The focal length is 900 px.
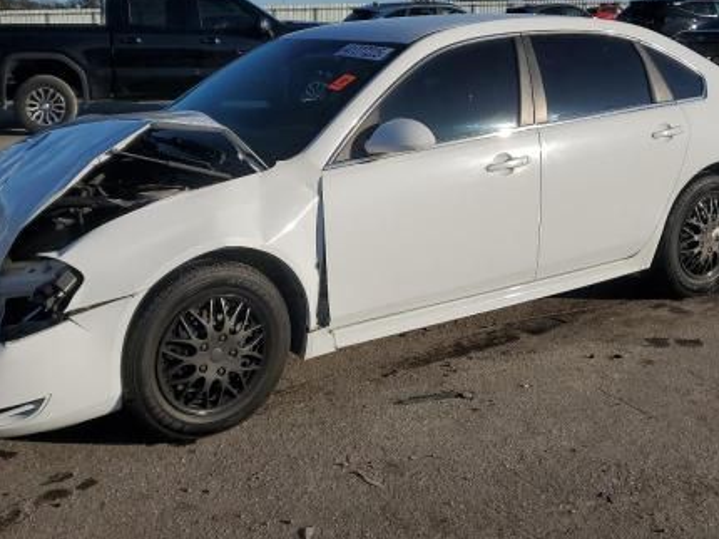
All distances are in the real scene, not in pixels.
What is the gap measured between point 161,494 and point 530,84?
8.45ft

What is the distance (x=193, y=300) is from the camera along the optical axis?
3345mm

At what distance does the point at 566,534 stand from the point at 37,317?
191cm

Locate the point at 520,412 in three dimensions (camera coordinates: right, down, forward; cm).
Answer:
(67, 59, 379)

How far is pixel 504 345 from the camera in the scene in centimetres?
451

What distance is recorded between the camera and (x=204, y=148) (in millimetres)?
3823

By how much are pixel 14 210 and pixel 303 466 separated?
4.90 feet

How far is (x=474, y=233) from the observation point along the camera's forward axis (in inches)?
160

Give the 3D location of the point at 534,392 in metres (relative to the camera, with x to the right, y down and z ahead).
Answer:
(0.76, 0.53, 3.99)

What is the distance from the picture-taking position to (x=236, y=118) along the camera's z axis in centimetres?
435

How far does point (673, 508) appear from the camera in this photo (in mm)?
3092

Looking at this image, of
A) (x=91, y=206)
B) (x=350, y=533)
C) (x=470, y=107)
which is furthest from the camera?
(x=470, y=107)

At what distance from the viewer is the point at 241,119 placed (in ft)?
14.2

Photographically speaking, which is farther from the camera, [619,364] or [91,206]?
[619,364]

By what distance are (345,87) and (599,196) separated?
1.40m

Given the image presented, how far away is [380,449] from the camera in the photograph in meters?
3.47

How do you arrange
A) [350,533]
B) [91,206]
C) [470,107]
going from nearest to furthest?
[350,533] → [91,206] → [470,107]

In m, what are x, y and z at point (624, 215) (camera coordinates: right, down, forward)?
(1.34, -0.28, 4.63)

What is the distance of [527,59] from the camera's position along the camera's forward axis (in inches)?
173

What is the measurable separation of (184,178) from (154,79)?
8.85m

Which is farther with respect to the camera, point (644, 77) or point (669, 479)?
point (644, 77)

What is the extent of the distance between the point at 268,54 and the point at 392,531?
2787 millimetres
